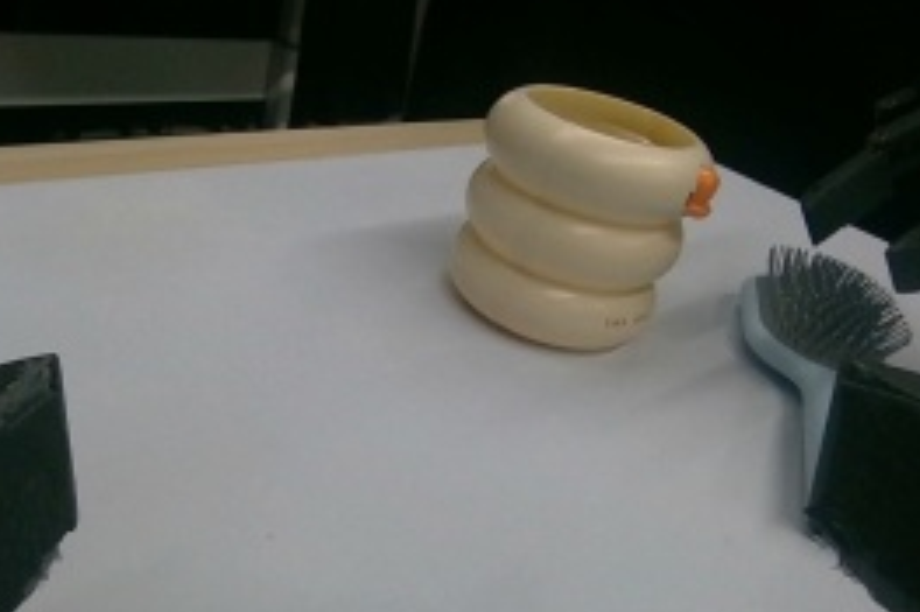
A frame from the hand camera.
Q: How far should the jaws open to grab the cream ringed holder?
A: About 3.8 inches
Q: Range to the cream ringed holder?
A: About 12.5 inches
